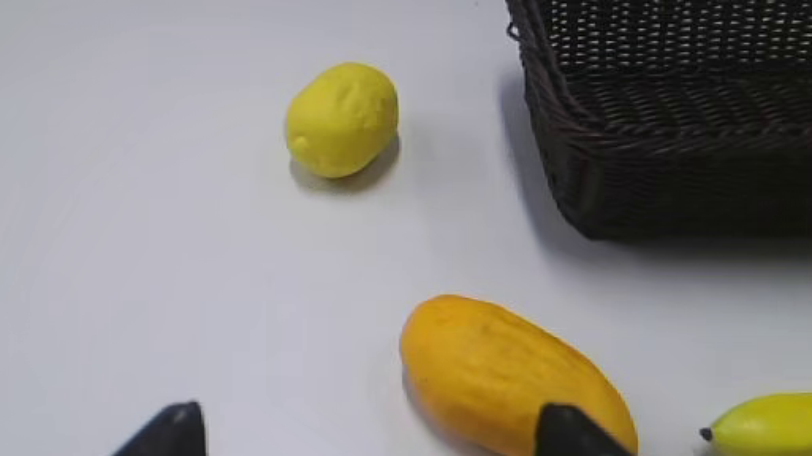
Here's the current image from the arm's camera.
Edge to edge, how wide is the pale-yellow lemon? Tell me briefly.
Answer:
About 3.0 inches, judging by the image.
